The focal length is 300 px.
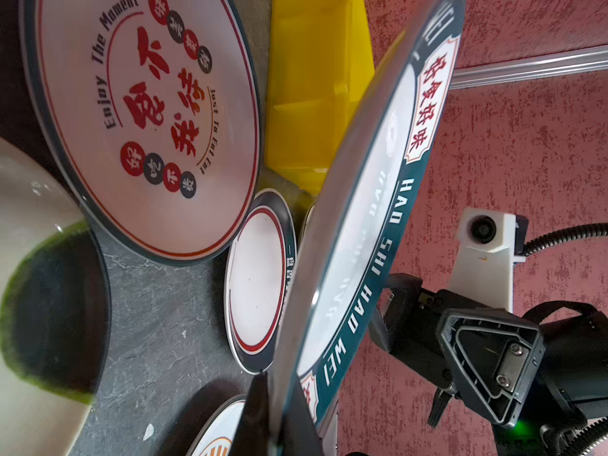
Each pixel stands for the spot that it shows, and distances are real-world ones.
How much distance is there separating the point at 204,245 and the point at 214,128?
0.096 meters

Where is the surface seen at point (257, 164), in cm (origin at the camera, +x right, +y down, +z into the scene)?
(-4.6, -5.8, 28.3)

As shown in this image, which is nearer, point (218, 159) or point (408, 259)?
point (218, 159)

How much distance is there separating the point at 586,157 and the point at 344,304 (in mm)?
795

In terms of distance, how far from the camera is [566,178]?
710mm

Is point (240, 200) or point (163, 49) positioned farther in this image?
point (240, 200)

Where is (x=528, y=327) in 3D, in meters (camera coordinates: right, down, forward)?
(0.139, 0.058, 0.204)

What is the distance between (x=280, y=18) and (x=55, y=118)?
1.030 feet

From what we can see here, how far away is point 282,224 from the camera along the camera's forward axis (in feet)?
1.253

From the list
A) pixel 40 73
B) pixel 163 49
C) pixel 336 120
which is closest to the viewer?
pixel 40 73

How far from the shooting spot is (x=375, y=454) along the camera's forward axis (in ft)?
2.637

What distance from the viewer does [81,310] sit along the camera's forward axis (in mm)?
134

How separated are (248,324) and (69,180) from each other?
0.744 feet

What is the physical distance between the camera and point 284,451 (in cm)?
6.8

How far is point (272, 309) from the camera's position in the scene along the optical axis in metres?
0.367

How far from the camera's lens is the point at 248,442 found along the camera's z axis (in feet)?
0.221

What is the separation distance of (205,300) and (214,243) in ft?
0.178

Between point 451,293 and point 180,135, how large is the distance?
243 millimetres

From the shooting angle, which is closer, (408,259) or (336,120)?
(336,120)

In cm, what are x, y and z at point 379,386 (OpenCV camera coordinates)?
(19.0, 37.9, 80.5)

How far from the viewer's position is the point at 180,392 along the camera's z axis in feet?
0.722

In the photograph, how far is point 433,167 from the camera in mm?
786

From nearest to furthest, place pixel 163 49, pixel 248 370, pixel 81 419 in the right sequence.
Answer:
pixel 81 419, pixel 163 49, pixel 248 370
